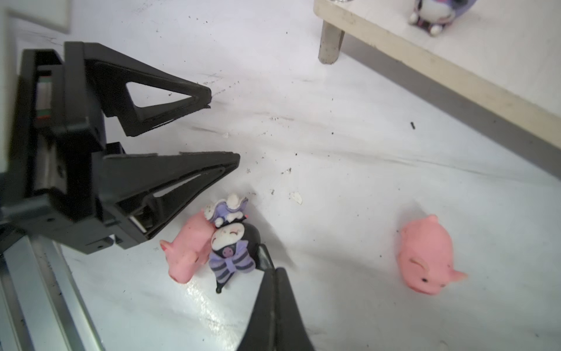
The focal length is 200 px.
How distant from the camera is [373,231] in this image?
0.549ft

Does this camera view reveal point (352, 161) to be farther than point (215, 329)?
Yes

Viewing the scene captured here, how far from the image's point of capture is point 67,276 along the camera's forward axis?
0.540ft

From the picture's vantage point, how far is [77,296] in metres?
0.16

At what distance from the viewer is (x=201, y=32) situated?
256 millimetres

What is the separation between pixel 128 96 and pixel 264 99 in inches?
4.85

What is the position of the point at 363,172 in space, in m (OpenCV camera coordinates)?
(0.076, -0.003, 0.184)

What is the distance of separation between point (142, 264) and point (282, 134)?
0.17 meters

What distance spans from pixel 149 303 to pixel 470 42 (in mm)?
306

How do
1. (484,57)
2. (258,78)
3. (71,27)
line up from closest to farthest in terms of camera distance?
1. (484,57)
2. (258,78)
3. (71,27)

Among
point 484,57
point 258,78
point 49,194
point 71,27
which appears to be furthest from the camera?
point 71,27

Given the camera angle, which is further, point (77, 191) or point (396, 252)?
point (396, 252)

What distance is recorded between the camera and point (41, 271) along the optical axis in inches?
6.57

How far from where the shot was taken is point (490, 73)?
135 millimetres

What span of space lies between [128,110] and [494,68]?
0.868ft

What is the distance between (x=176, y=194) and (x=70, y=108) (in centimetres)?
6.8

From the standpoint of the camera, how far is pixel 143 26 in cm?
26.6

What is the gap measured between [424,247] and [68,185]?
20.9 cm

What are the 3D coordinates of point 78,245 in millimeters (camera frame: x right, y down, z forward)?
(-108, 35, 103)

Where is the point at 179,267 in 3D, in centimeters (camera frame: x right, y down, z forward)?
(-7.0, 5.9, 13.7)

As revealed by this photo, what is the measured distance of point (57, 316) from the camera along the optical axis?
0.512 ft

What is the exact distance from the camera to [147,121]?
0.526 ft

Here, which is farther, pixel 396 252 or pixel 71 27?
pixel 71 27
